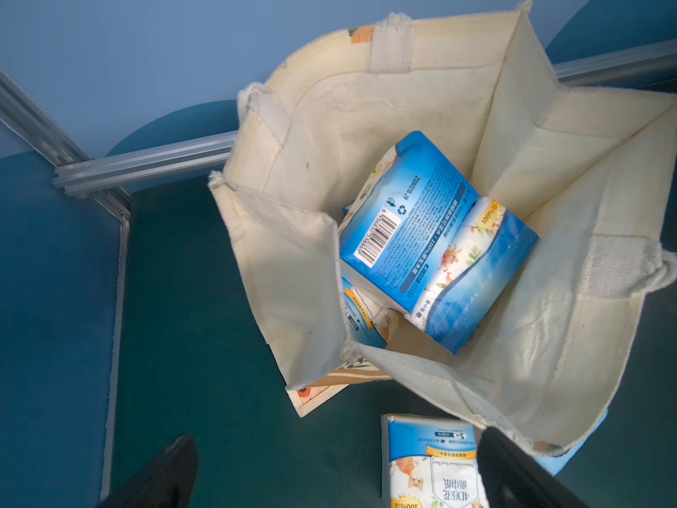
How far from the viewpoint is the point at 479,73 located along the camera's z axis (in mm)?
224

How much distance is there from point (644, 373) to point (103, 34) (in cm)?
77.7

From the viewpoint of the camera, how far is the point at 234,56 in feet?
1.283

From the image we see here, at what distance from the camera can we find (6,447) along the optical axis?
27.9cm

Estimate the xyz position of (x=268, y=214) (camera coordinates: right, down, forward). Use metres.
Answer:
(-0.039, -0.020, 0.157)

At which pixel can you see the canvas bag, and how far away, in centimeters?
[373,110], 26.6 centimeters

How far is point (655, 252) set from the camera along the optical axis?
0.167m

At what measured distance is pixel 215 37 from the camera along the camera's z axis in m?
0.368

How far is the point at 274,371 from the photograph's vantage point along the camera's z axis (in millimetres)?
376

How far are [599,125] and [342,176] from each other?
0.209m

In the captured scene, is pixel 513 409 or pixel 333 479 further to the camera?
pixel 333 479

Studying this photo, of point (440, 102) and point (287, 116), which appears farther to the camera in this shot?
point (440, 102)

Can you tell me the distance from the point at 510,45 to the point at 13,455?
0.573 metres

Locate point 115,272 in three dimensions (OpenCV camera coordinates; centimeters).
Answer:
(-35.7, 2.8, 44.9)

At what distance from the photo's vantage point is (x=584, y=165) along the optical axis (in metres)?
0.223

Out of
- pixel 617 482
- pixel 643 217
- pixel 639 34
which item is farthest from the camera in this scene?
pixel 639 34

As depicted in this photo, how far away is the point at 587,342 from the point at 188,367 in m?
0.427

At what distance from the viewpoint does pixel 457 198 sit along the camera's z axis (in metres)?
0.253
